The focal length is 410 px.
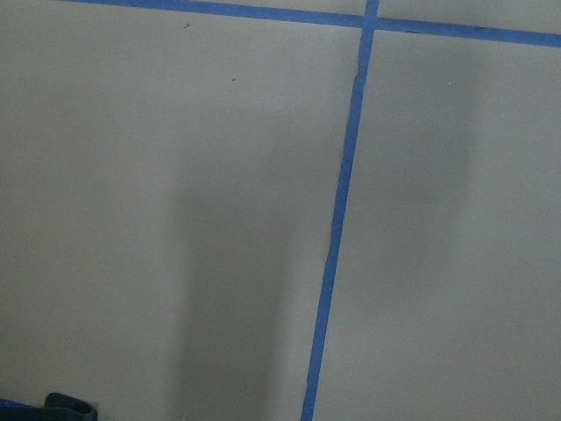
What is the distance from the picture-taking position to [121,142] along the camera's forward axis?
37.7cm

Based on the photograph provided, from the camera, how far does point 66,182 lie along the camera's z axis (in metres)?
0.385

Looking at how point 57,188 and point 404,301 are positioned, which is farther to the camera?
point 57,188

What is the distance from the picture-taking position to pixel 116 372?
38.4 cm

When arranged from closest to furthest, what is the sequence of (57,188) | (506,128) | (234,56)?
(506,128)
(234,56)
(57,188)

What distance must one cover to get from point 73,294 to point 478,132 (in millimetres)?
394

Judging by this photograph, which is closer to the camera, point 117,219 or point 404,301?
point 404,301

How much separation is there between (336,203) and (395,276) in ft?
0.265

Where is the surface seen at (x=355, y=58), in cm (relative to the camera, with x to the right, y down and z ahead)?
(6.3, -12.9, 34.7)

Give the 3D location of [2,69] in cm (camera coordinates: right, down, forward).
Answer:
(-27.1, -13.5, 39.1)

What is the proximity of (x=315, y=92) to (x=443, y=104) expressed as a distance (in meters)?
0.108

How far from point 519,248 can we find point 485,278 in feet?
0.121

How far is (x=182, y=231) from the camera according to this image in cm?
37.2

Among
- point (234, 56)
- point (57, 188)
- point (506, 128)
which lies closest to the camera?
point (506, 128)

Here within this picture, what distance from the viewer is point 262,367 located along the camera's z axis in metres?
0.366

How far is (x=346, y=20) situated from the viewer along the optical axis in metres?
0.346

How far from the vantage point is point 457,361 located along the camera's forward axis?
34.4 cm

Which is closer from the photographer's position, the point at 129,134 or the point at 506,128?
the point at 506,128

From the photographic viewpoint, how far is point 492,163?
0.335 metres

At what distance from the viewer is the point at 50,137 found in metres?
0.386

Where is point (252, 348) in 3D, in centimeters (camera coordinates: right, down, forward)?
(-2.7, 12.6, 36.7)

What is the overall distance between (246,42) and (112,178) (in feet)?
0.575

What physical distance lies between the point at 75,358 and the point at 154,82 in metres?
0.272
